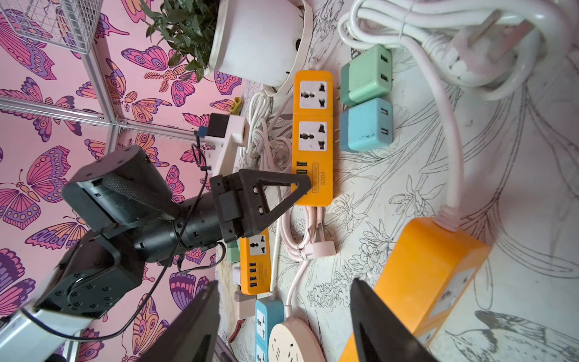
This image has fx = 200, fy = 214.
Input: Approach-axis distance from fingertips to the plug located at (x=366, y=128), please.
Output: around 12.9 centimeters
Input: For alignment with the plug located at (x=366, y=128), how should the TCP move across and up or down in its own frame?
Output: right by 7.7 centimeters; up by 4.0 centimeters
